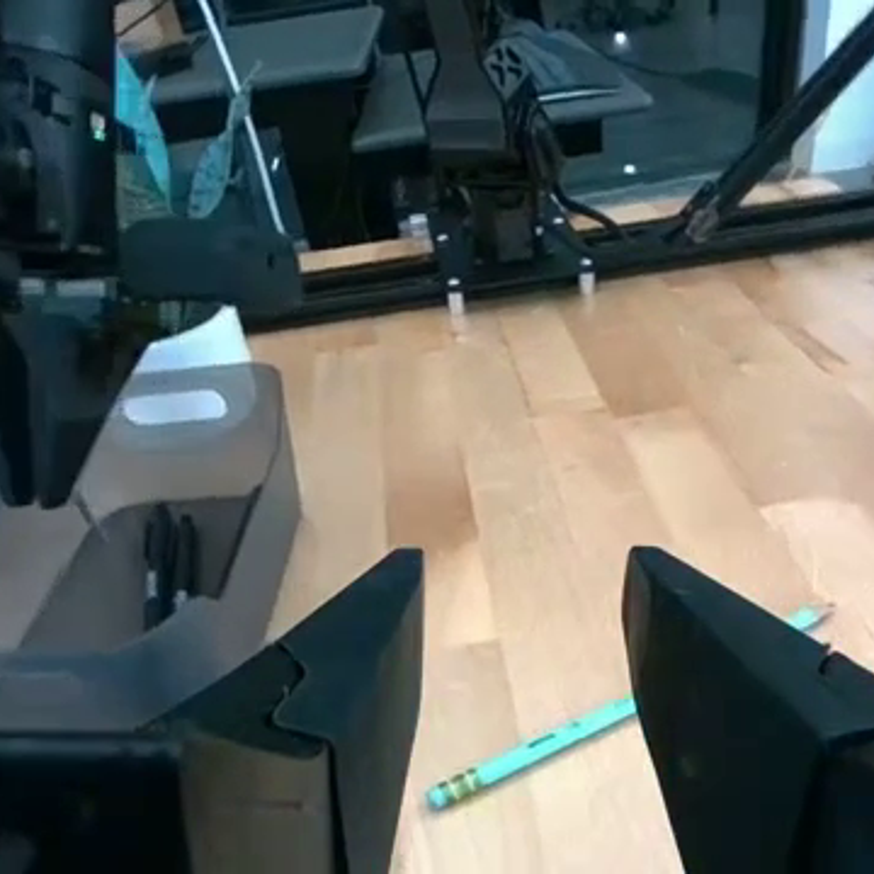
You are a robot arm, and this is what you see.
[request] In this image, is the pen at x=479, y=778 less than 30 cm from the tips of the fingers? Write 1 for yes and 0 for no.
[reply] 1
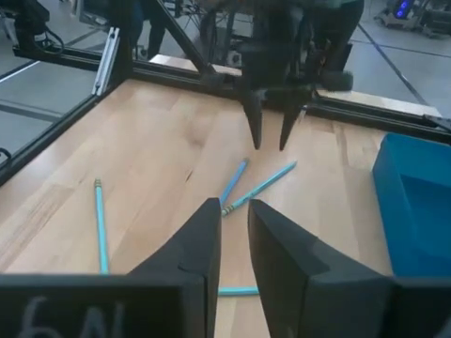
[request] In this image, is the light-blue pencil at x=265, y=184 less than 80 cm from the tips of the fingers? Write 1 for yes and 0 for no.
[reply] 1
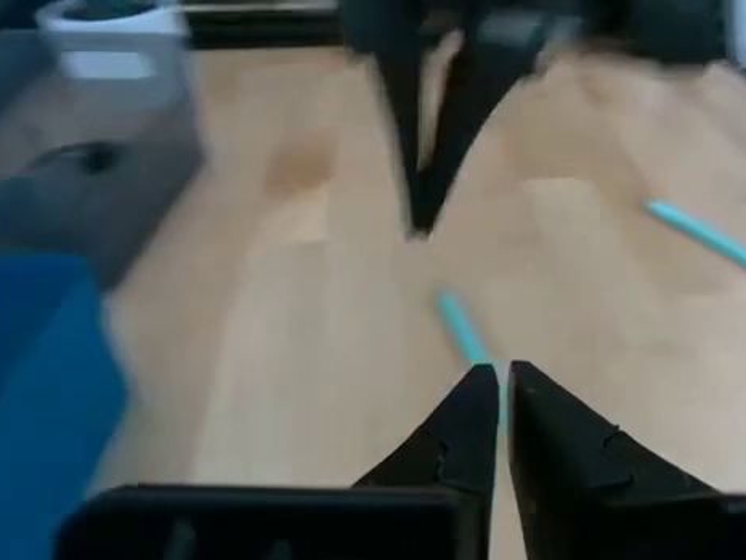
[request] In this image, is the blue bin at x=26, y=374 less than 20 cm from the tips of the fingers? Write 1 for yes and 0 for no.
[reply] 1
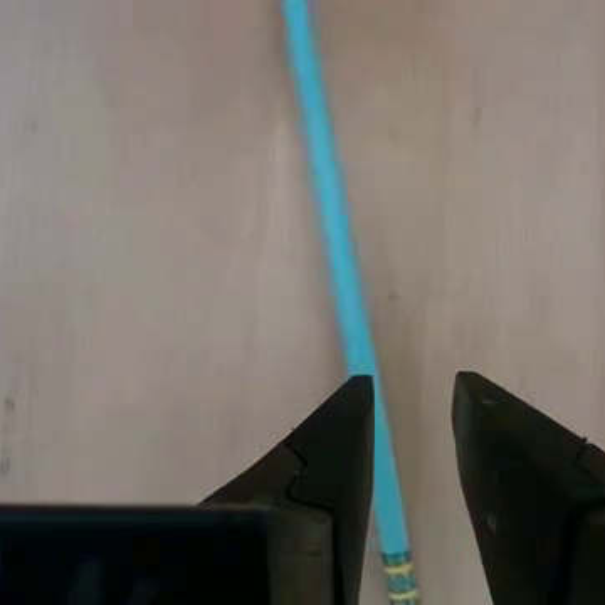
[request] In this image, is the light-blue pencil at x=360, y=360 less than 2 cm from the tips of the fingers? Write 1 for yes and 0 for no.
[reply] 0
